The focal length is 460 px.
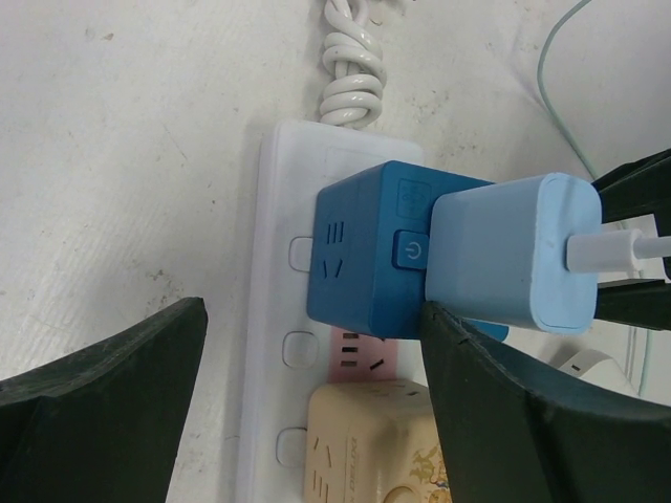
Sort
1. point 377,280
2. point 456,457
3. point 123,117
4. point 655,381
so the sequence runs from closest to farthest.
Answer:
point 456,457 → point 377,280 → point 123,117 → point 655,381

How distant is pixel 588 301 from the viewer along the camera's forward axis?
0.426 feet

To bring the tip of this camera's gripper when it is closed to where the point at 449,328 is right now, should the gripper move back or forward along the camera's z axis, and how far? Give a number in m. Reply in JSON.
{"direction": "back", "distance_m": 0.034}

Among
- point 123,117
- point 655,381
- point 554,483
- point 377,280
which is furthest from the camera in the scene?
point 655,381

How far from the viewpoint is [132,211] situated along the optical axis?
0.669 feet

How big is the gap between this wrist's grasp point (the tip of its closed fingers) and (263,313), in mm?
54

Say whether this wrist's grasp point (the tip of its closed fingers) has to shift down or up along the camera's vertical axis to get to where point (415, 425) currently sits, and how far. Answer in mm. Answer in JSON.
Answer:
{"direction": "down", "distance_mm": 39}

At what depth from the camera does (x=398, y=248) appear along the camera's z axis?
5.98 inches

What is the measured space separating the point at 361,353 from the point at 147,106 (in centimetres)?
15.1

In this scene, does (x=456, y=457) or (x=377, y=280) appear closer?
(x=456, y=457)

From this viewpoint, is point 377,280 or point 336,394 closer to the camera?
point 377,280

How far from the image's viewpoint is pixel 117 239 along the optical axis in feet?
0.660

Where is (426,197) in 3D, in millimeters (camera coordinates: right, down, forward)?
(31, -19, 158)

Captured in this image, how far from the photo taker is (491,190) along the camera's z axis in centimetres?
13.9

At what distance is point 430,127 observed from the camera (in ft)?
0.866

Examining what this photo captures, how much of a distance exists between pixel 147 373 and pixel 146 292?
11.1 cm

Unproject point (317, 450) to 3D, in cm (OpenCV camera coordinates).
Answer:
(-0.8, 8.2, 18.6)

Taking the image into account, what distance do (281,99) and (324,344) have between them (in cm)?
12.5

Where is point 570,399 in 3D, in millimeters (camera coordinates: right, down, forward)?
(36, 23, 69)

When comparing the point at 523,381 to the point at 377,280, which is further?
the point at 377,280

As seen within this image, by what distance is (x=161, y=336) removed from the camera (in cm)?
11.1

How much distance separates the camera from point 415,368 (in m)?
0.220

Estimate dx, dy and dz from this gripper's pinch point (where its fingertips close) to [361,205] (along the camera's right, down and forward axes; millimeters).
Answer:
(17, -35, 15)

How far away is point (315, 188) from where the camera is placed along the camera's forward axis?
8.04 inches

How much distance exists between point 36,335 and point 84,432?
0.139 meters

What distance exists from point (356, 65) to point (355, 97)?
0.075ft

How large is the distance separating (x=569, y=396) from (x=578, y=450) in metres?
0.018
